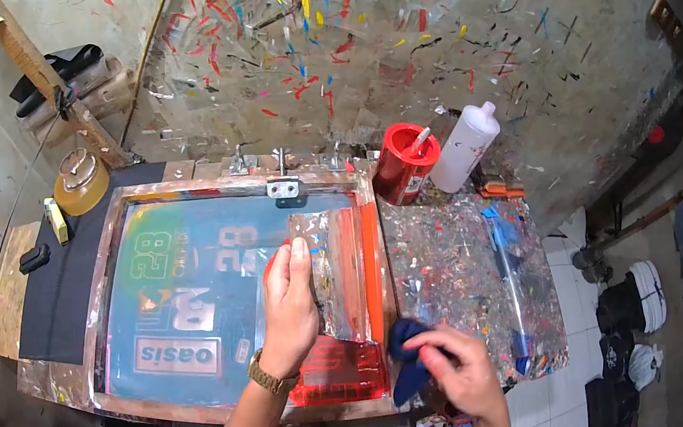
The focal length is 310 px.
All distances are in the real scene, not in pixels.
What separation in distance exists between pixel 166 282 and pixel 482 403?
540mm

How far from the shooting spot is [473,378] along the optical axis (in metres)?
0.270

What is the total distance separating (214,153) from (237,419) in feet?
2.020

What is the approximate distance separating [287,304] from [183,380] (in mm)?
312

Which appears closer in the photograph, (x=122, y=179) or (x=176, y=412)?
(x=176, y=412)

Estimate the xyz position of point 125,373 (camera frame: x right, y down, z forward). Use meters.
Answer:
(-0.379, 0.273, 0.393)

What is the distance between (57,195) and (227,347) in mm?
593

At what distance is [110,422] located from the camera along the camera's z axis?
74.0 cm

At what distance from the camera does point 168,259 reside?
1.707 feet

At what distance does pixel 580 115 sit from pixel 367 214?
2.577 feet

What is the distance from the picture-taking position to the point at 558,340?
531 mm

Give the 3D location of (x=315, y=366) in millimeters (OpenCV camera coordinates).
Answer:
(-40, 246, 457)

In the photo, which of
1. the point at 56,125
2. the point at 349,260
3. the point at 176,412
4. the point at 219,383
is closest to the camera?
the point at 349,260

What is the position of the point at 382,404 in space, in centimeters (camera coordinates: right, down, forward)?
(6.5, 27.9, 39.3)

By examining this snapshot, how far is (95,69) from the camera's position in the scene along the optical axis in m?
0.412

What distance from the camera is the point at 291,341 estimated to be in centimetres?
26.8

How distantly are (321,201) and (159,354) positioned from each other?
43.4 cm

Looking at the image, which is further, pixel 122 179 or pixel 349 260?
pixel 122 179

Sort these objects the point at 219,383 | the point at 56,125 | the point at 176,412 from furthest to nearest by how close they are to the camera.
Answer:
the point at 56,125 > the point at 219,383 > the point at 176,412

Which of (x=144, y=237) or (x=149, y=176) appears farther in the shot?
(x=149, y=176)

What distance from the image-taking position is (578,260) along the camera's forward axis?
143.0 cm

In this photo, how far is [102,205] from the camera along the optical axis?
578 millimetres

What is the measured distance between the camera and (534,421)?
96.7 centimetres
